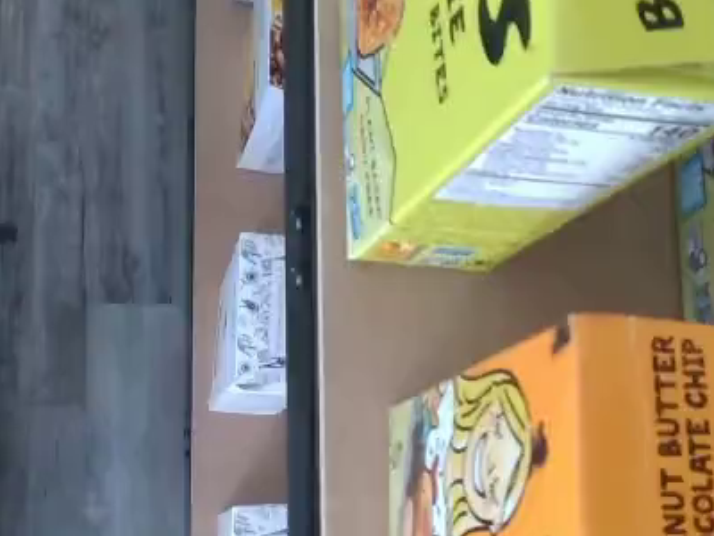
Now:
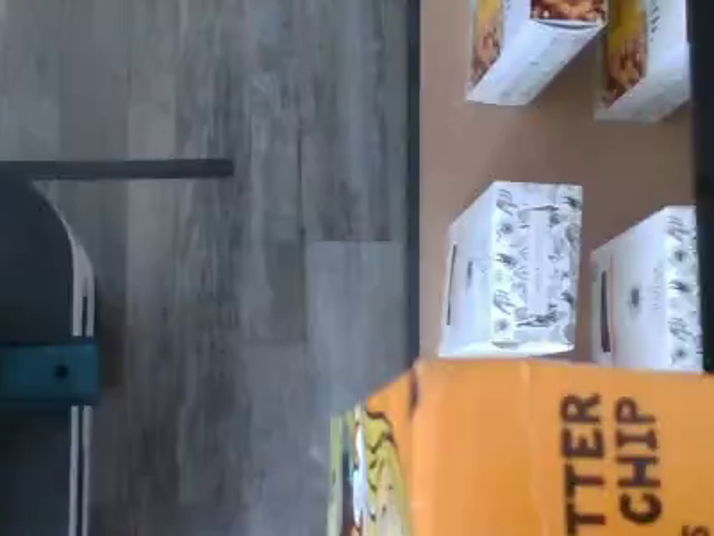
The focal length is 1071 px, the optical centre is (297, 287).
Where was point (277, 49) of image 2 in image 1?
[62, 121]
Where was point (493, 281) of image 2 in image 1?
[238, 326]
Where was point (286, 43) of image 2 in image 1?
[71, 116]
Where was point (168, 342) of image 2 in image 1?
out of view
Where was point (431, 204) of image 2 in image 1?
[201, 262]
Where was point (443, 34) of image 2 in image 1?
[216, 107]
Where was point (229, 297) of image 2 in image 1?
[8, 360]
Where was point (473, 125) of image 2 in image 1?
[244, 192]
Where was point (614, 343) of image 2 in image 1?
hidden
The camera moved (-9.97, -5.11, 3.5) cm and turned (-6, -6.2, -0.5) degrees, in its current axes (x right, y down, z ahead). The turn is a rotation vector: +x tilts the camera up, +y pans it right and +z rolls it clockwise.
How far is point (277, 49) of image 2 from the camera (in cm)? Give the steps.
In image 1: (62, 121)
Lens distortion: small
With the camera's turn undone = (62, 121) rotated by (6, 6.2, 0.5) degrees = (179, 6)
Parallax in x = 179 - 277 = -98 px
Pixels from centre = 179 - 297 = -118 px
Depth = (focal length * move right - pixels from centre * move ahead) / parallax = (1071 * (-9.97) - (-118) * 3.5) / (-98) = (-10677.87 - (-413)) / (-98) = -10264.87 / (-98) = 104.7 cm
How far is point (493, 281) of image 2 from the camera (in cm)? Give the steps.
In image 1: (238, 326)
Lens distortion: small
With the camera's turn undone = (238, 326) rotated by (6, 6.2, 0.5) degrees = (354, 214)
Parallax in x = 354 - 493 = -139 px
Pixels from centre = 354 - 297 = 57 px
Depth = (focal length * move right - pixels from centre * move ahead) / parallax = (1071 * (-9.97) - 57 * 3.5) / (-139) = (-10677.87 - 199.5) / (-139) = -10877.37 / (-139) = 78.3 cm
